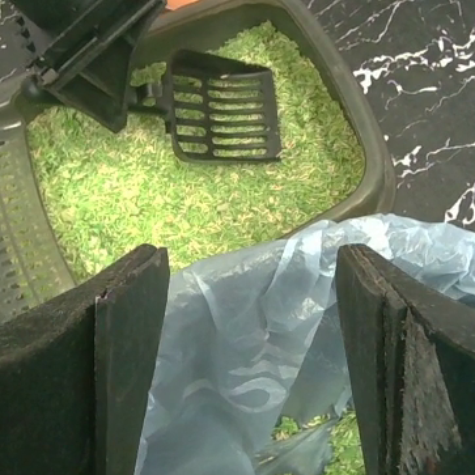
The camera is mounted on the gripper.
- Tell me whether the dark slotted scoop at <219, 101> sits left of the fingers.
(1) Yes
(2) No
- 1
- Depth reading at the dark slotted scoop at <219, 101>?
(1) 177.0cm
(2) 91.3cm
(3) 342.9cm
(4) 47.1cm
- 4
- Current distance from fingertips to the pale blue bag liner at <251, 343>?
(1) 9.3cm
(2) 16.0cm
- 1
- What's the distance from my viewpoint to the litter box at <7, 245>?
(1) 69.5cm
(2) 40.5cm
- 2
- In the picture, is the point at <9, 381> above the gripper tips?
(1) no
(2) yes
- 1
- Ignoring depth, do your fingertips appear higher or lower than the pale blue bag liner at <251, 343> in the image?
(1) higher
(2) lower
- 1
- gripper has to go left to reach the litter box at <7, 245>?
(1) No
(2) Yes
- 2
